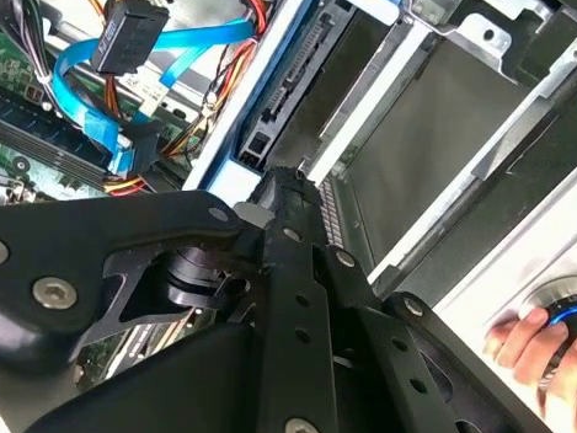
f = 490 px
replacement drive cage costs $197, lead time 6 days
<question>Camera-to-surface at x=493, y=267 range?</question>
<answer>About 40.3 centimeters</answer>
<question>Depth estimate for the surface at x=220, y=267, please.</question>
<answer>About 10.5 centimeters</answer>
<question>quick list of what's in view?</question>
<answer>black gripper, blue cables, colored wires, green circuit board, metal drive bays, a person's hand on a round knob-like part</answer>
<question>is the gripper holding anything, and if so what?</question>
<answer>can't tell, its fingertips are closed near a drive bay</answer>
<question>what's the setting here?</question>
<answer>inside an open computer case</answer>
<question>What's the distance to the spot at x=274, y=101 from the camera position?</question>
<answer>About 17.4 centimeters</answer>
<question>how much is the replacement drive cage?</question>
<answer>$197</answer>
